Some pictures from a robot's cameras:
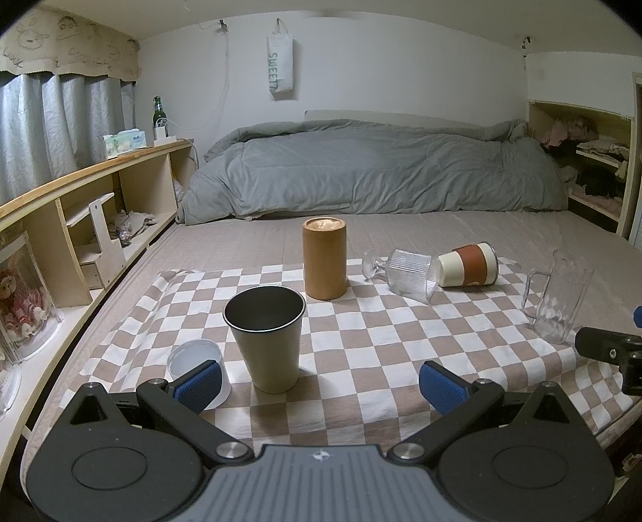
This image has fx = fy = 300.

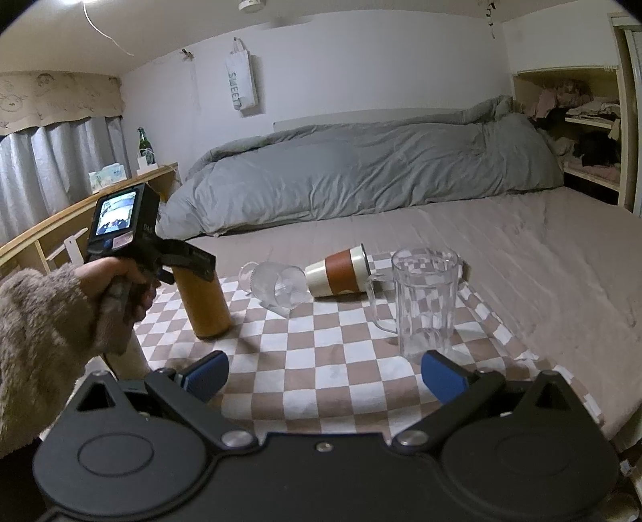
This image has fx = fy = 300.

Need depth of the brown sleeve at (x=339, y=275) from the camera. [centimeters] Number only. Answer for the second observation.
46.4

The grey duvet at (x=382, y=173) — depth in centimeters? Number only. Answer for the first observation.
108.3

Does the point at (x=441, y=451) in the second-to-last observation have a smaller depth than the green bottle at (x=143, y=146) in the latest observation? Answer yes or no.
Yes

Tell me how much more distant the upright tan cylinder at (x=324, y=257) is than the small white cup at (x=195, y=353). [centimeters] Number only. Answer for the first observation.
13.0

